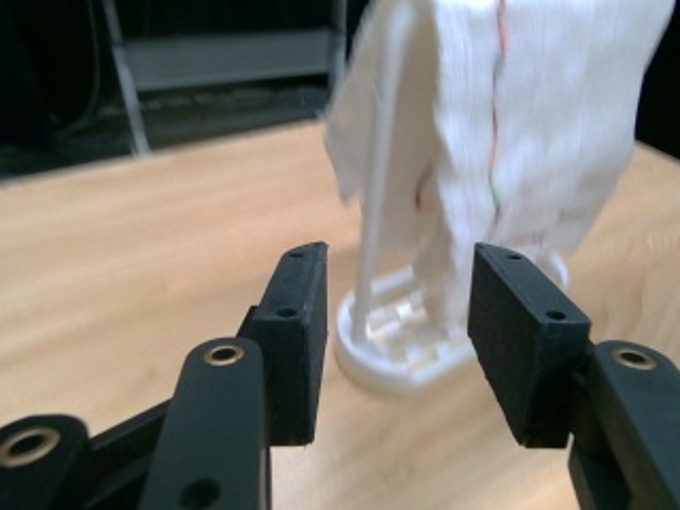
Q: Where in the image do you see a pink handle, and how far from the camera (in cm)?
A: I can't spot any pink handle.
